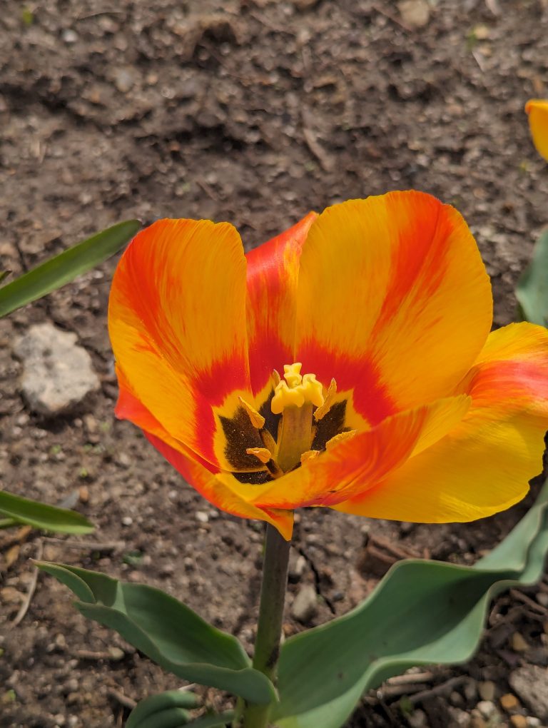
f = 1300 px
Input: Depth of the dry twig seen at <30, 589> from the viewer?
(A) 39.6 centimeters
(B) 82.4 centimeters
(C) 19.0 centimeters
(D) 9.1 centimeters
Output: (A) 39.6 centimeters
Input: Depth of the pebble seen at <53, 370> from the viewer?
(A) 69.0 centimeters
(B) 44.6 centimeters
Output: (B) 44.6 centimeters
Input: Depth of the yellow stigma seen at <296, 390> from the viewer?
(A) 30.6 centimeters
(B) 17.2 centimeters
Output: (A) 30.6 centimeters
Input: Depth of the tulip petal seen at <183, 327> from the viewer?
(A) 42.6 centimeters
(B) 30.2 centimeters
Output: (B) 30.2 centimeters
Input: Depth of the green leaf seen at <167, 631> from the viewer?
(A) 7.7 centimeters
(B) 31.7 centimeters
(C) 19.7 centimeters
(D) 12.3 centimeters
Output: (B) 31.7 centimeters
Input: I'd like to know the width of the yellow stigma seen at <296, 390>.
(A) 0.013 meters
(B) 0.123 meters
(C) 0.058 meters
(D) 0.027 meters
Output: (A) 0.013 meters
